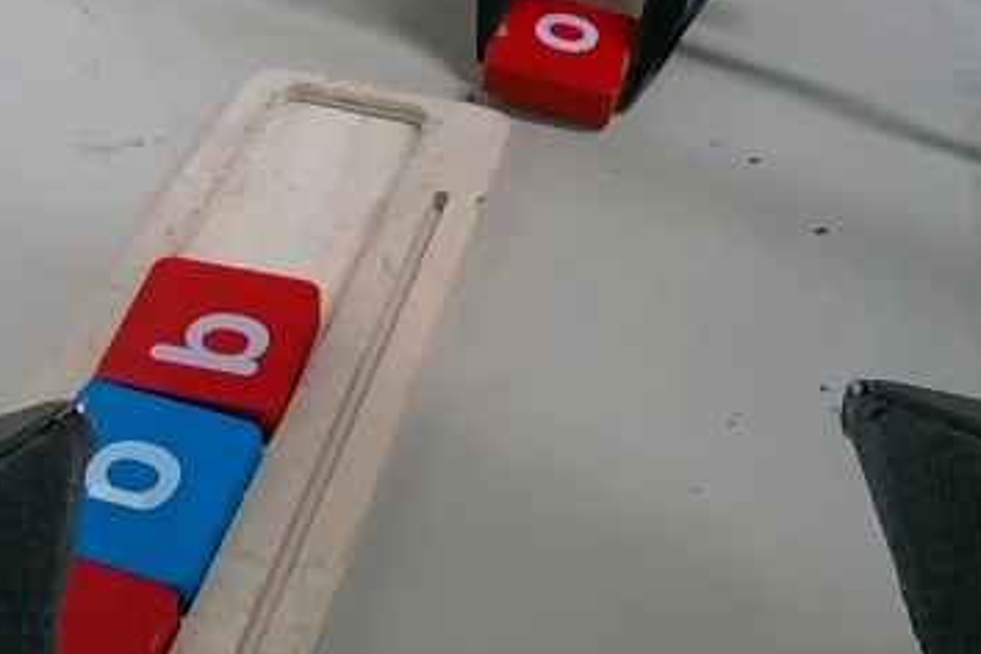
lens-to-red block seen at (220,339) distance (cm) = 18.5
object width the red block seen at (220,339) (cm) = 3.2
